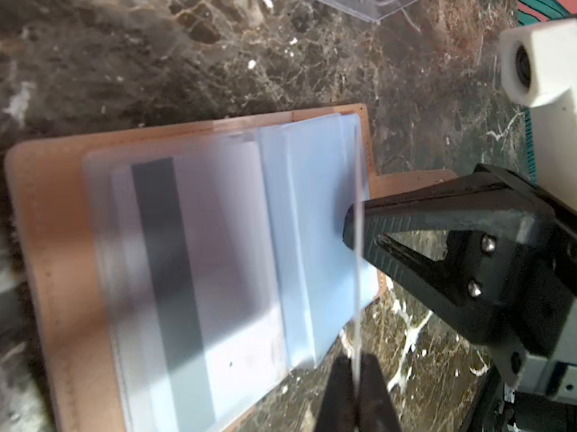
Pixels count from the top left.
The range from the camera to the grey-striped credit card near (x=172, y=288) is thirteen centimetres.
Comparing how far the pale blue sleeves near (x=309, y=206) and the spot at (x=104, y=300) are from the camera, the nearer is the spot at (x=104, y=300).
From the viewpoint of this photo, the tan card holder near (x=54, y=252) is eleven centimetres away.
